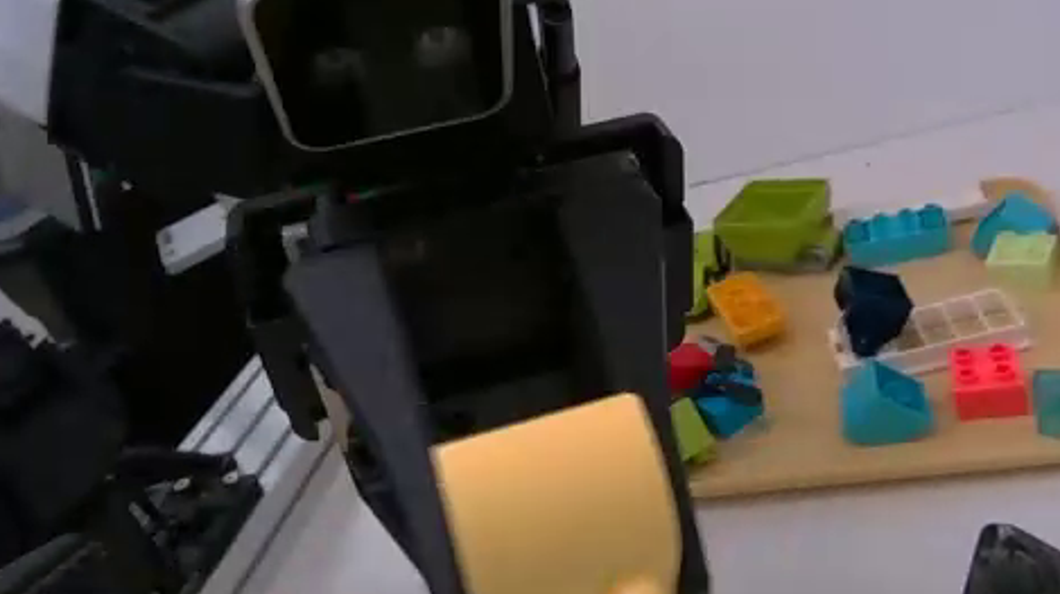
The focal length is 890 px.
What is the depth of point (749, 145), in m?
0.777
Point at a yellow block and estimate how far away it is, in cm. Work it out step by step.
Location: (559, 498)
Edges: (464, 580), (677, 519)
Span in pixels = √((677 - 464)² + (580 - 519)²) = 222 px
Actual span ≈ 3.2 cm
Distance = focal length × actual span / span in pixels = 890 × 3.2 / 222 = 12.8 cm
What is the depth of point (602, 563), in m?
0.128
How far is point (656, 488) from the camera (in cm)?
13.0
